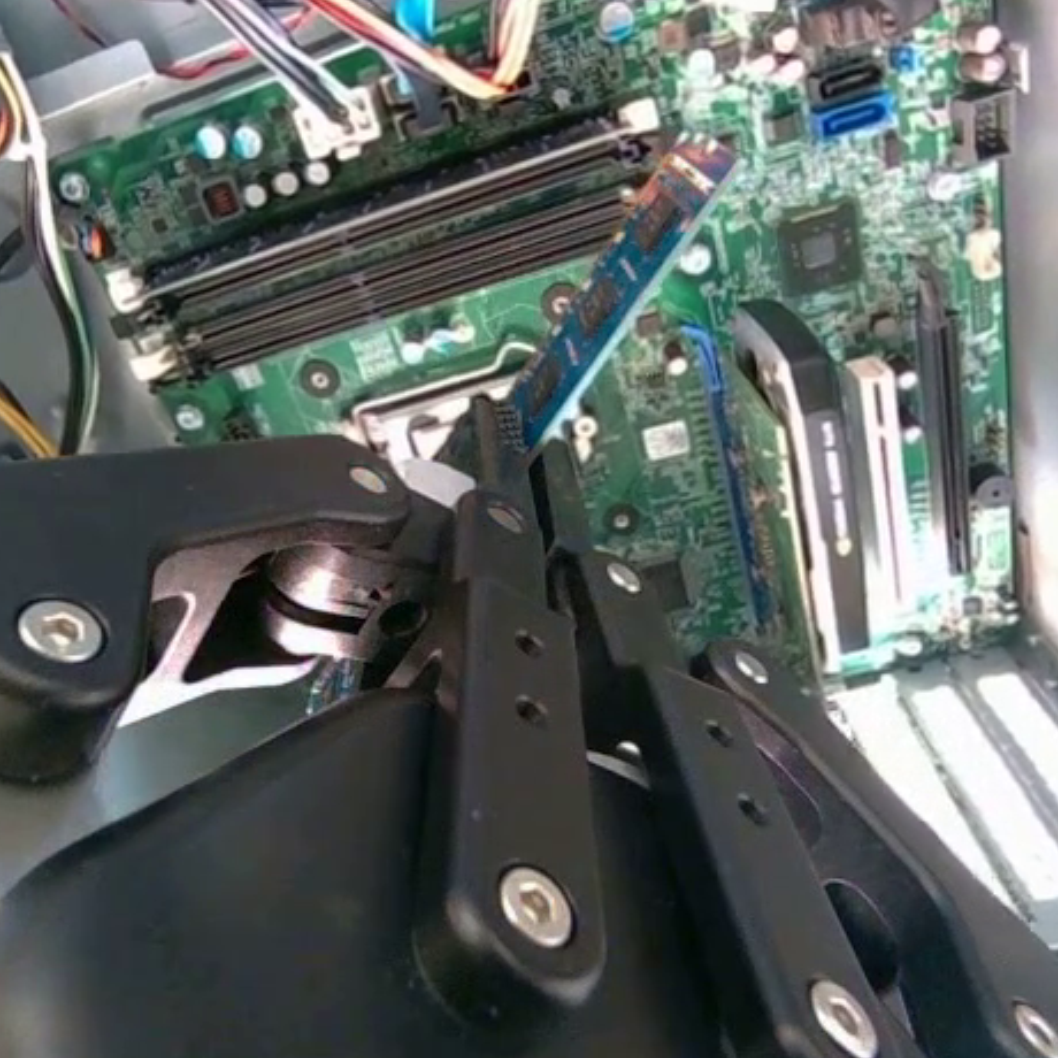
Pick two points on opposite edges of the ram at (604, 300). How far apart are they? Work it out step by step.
Actual size ≈ 5.7 cm
Endpoints: (522, 421), (715, 141)
Size in pixels = sqrt((715 - 522)^2 + (421 - 141)^2) = 340 px
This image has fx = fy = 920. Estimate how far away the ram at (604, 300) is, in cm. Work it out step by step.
Depth = focal length * actual size / size in pixels = 920 * 5.7 / 340 = 15.4 cm
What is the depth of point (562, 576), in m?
0.131
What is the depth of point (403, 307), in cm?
25.8
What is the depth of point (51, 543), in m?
0.081
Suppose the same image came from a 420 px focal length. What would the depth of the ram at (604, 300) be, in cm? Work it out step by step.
Depth = focal length * actual size / size in pixels = 420 * 5.7 / 340 = 7.0 cm
